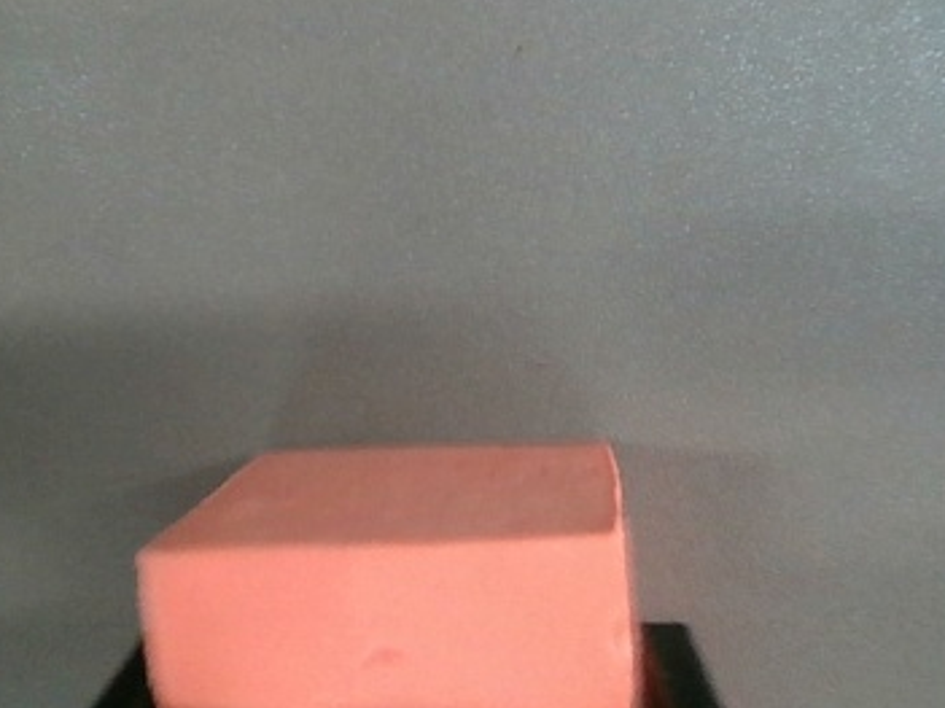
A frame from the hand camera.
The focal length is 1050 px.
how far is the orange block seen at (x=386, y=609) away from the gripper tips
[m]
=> 0.046 m
